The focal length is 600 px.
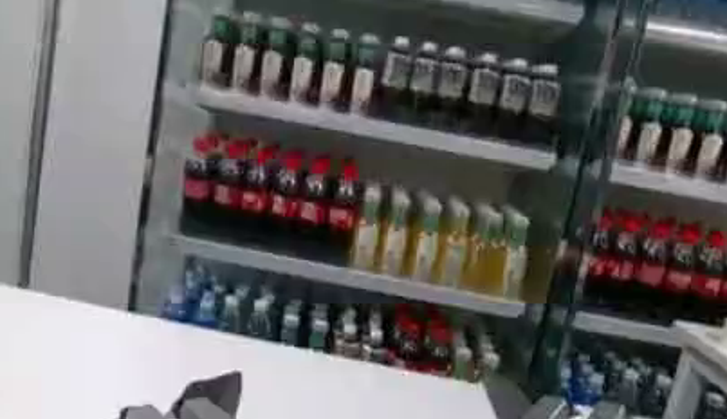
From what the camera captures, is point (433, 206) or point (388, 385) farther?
point (433, 206)

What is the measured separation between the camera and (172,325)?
2.231ft

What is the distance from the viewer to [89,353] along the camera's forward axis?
0.565m

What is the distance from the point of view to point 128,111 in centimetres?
202.2

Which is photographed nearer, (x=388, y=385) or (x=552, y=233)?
(x=388, y=385)

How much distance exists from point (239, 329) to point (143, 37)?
3.723 feet

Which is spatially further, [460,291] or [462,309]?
[462,309]

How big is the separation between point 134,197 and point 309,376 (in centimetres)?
162.7

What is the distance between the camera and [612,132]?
51.58 inches

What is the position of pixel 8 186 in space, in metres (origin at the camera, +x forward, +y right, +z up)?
(2.029, -1.253, 0.080)

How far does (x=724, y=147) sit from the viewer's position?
1.475 m

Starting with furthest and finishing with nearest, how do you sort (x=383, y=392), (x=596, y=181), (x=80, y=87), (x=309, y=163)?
1. (x=80, y=87)
2. (x=309, y=163)
3. (x=596, y=181)
4. (x=383, y=392)

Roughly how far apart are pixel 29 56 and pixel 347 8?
114.2 cm

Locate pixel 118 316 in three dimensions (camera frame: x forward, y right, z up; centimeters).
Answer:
(67.0, -28.5, -12.4)

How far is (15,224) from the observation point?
204.2cm

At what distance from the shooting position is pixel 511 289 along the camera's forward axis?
4.771 feet

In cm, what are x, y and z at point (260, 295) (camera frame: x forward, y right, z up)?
(154.2, -27.1, -22.5)

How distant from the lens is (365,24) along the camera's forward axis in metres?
1.686

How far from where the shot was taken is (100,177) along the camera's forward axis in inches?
80.23

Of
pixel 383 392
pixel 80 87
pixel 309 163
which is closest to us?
pixel 383 392

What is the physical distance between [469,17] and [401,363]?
0.897 meters

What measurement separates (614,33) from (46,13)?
176.2cm

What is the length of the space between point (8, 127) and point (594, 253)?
1.915m
